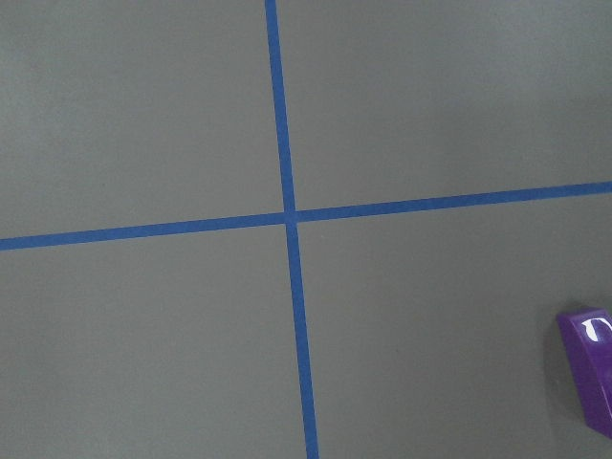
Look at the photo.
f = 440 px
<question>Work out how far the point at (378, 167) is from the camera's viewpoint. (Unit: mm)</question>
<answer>approximately 387 mm</answer>
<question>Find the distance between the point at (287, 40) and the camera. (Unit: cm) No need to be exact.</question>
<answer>approximately 40 cm</answer>
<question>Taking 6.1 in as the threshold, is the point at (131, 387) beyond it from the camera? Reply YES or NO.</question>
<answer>YES</answer>
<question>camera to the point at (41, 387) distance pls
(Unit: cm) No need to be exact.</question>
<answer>approximately 37 cm</answer>
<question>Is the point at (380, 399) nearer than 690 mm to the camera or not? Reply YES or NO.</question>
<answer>YES</answer>
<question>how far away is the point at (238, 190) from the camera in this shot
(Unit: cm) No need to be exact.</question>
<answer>approximately 38 cm</answer>
